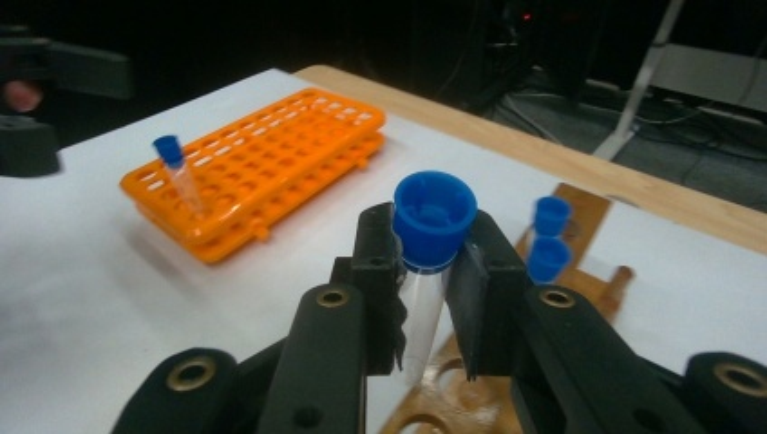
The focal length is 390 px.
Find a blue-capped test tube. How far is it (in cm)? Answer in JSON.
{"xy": [167, 143], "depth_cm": 26.4}
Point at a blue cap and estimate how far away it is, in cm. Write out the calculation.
Pixel: (435, 201)
Edge pixels: (435, 172), (435, 268)
Apparent size = 268 - 172 = 96 px
Real size ≈ 2.1 cm
Depth = focal length * real size / apparent size = 390 * 2.1 / 96 = 8.5 cm
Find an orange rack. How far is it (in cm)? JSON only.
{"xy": [265, 161], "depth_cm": 36.2}
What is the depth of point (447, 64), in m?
1.548
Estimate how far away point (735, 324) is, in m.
0.278
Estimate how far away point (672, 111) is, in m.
1.762
